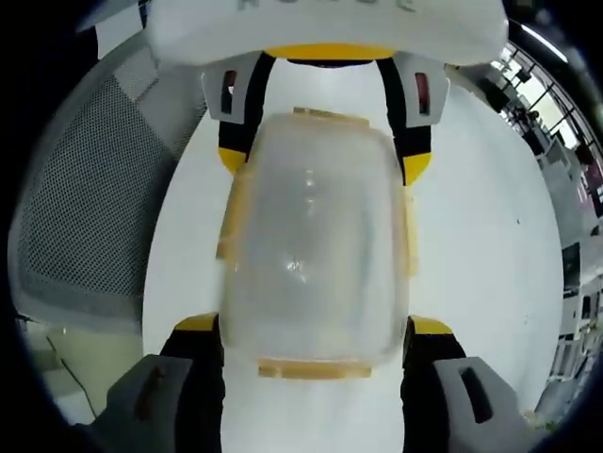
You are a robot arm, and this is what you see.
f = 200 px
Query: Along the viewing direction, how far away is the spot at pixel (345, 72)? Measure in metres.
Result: 0.285 metres
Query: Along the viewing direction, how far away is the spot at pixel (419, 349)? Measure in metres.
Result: 0.068 metres
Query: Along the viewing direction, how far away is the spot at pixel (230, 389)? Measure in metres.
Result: 0.133 metres
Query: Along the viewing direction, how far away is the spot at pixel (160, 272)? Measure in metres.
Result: 0.158 metres
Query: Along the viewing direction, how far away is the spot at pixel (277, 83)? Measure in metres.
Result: 0.252 metres
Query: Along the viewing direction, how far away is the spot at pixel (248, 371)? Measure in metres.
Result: 0.142 metres
